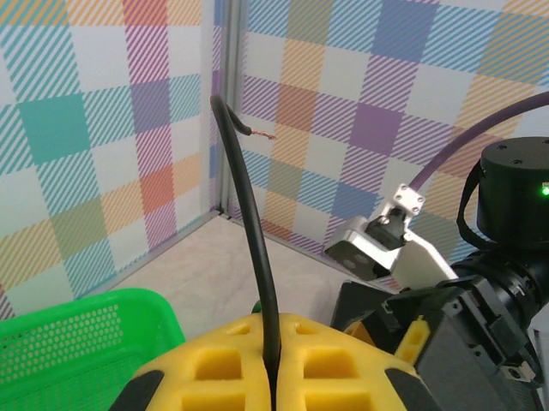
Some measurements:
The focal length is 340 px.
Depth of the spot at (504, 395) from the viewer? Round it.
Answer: Close to 16 cm.
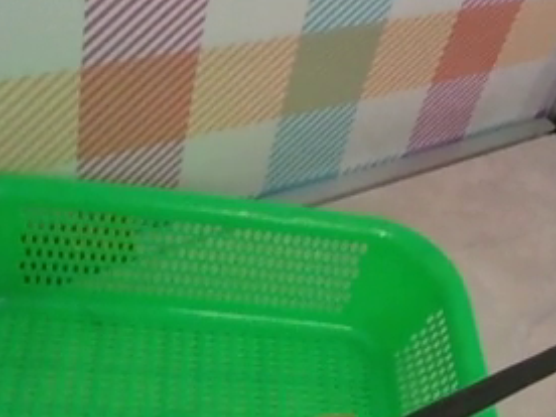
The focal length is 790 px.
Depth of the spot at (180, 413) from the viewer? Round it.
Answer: Close to 56 cm.
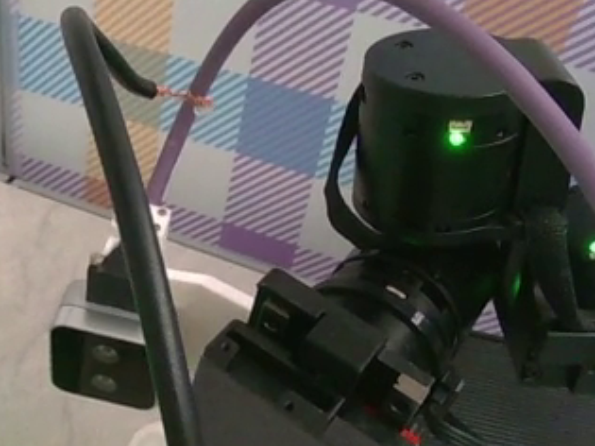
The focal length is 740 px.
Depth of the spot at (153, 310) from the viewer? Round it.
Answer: Close to 7 cm.
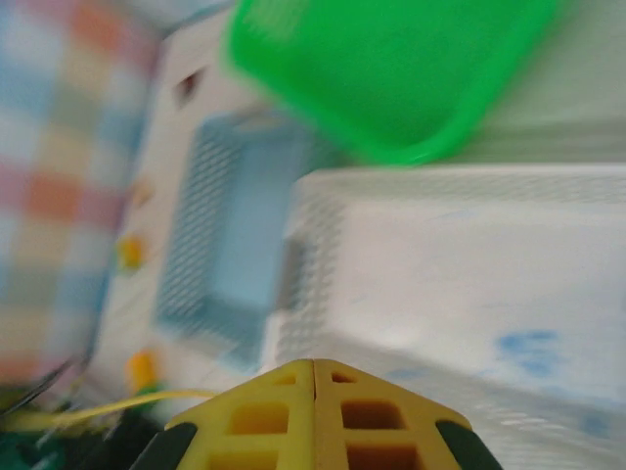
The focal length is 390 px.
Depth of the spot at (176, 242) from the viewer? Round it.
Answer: Close to 52 cm.
